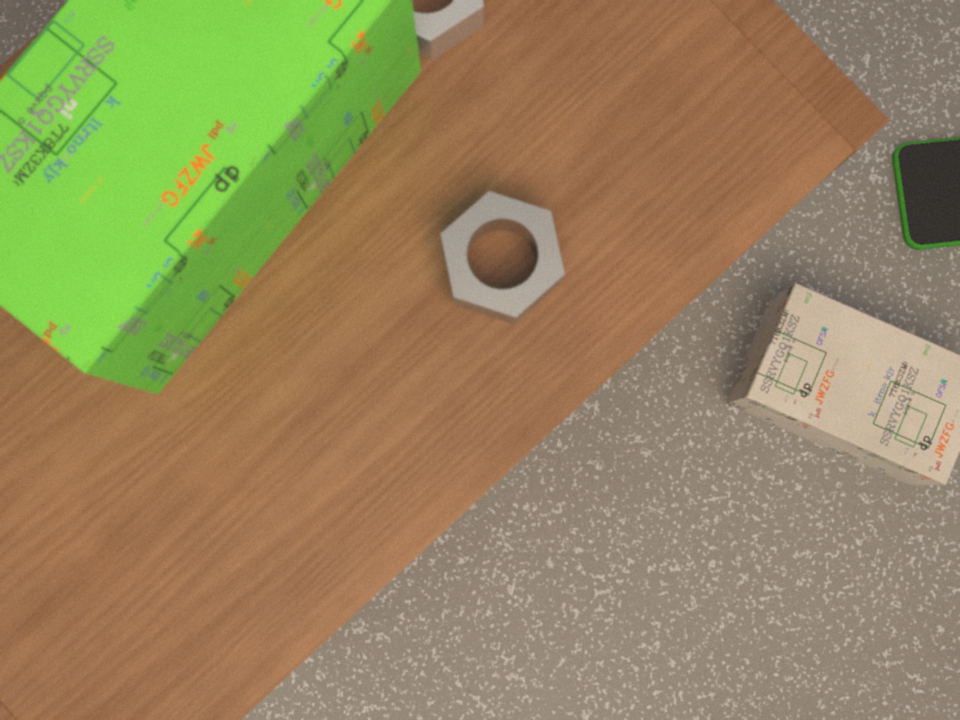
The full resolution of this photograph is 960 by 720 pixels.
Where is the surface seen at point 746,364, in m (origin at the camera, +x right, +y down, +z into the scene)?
(0.166, 0.003, 0.800)

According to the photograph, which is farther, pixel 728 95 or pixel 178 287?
pixel 728 95

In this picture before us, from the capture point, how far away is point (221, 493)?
1.225 ft

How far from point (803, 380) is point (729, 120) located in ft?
1.29

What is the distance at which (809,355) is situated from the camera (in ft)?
2.47

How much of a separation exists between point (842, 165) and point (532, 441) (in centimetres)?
52.5

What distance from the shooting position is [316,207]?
1.252 ft

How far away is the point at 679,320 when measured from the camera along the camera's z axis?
0.82 m

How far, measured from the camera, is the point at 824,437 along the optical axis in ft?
2.53

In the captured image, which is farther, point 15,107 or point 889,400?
point 889,400

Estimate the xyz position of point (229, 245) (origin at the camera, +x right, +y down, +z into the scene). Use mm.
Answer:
(-66, -30, 336)

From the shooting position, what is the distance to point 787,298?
0.76 m

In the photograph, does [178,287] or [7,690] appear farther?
[7,690]

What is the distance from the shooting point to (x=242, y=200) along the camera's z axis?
1.048ft

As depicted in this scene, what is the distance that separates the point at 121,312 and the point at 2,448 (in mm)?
95

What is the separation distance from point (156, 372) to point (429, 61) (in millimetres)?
123

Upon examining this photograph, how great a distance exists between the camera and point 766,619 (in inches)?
31.51
